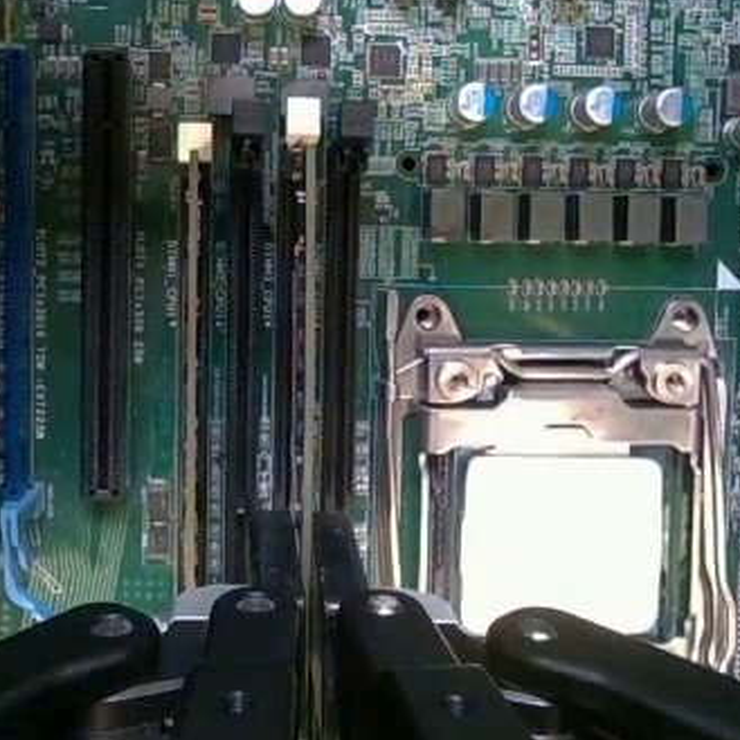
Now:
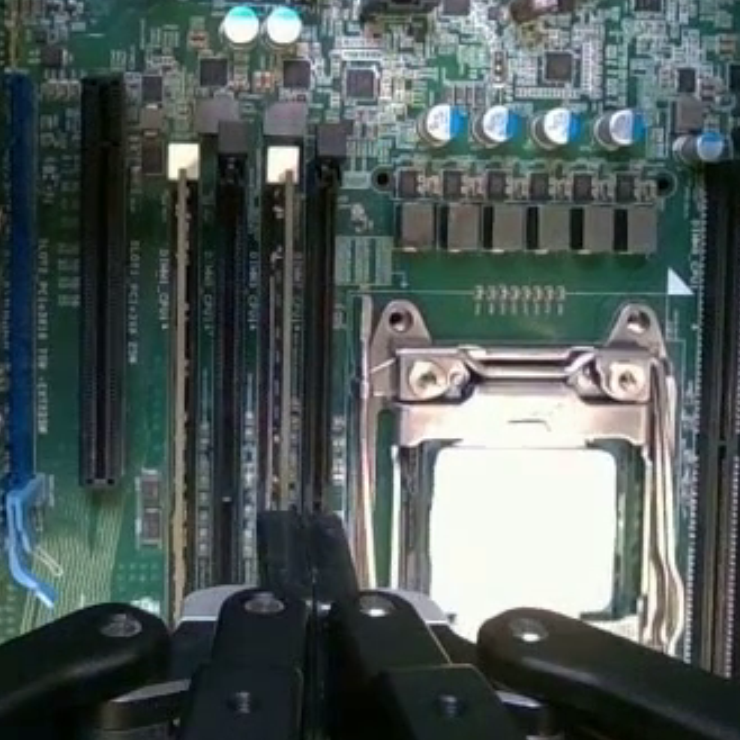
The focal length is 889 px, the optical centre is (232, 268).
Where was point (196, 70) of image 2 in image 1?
[207, 46]
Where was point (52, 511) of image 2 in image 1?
[51, 524]
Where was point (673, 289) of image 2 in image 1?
[723, 283]
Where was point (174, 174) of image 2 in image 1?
[184, 156]
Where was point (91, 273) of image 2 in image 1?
[93, 265]
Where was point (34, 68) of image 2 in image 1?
[31, 43]
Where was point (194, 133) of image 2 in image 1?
[206, 114]
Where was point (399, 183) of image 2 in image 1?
[427, 168]
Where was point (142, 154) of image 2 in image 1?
[149, 136]
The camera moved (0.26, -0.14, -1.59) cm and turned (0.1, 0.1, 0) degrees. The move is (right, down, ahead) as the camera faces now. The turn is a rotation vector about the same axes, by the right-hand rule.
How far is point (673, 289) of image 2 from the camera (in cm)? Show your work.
In image 1: (723, 283)
Lens distortion: small
Without the rotation = (723, 283) rotated by (-0.1, -0.1, 0) degrees = (721, 285)
Parallax in x = 721 − 673 = 48 px
Pixels from centre = 721 − 232 = 489 px
Depth = (focal length × move right − pixels from centre × move ahead) ÷ parallax = (889 × 0.26 − 489 × (-1.59)) ÷ 48 = (231.14 − (-777.51)) ÷ 48 = 1008.65 ÷ 48 = 21.0 cm
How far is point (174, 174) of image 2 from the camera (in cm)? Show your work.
In image 1: (184, 156)
Lens distortion: small
Without the rotation = (184, 156) rotated by (-0.1, -0.1, 0) degrees = (182, 158)
Parallax in y = 158 − 174 = -16 px
Pixels from centre = 158 − 268 = -110 px
Depth = (focal length × move down − pixels from centre × move ahead) ÷ parallax = (889 × (-0.14) − (-110) × (-1.59)) ÷ (-16) = (-124.46 − 174.9) ÷ (-16) = -299.36 ÷ (-16) = 18.7 cm
